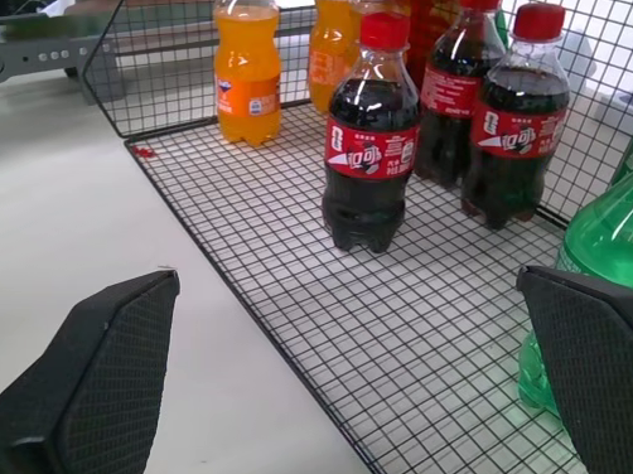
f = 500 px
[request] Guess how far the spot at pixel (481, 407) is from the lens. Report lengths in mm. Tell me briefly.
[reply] From where the picture was taken, the spot at pixel (481, 407) is about 267 millimeters away.
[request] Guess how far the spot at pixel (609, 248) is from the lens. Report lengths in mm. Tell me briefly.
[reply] From where the picture was taken, the spot at pixel (609, 248) is about 216 millimeters away.
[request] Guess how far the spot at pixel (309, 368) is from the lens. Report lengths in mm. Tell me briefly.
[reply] From where the picture was taken, the spot at pixel (309, 368) is about 281 millimeters away.
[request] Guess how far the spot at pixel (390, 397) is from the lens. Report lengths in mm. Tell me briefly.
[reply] From where the picture was taken, the spot at pixel (390, 397) is about 268 millimeters away.
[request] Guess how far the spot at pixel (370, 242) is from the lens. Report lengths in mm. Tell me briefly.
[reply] From where the picture was taken, the spot at pixel (370, 242) is about 374 millimeters away.
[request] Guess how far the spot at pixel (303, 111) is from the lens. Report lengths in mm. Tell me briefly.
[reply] From where the picture was taken, the spot at pixel (303, 111) is about 574 millimeters away.
